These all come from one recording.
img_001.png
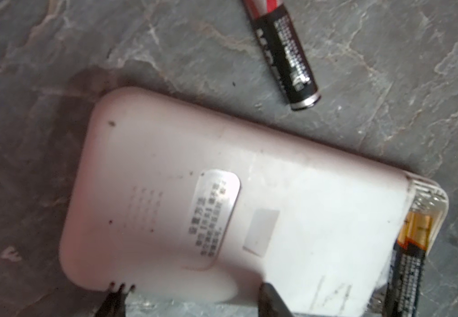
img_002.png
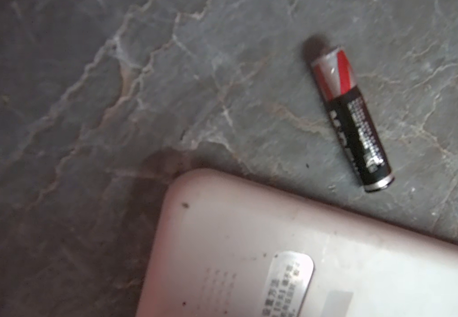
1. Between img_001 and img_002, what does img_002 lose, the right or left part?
Right
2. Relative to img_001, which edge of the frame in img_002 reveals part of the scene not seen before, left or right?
Left
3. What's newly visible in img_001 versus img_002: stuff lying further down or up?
Down
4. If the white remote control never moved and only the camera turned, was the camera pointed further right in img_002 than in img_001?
No
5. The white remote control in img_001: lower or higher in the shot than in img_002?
Higher
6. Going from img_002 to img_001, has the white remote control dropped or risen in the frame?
Risen
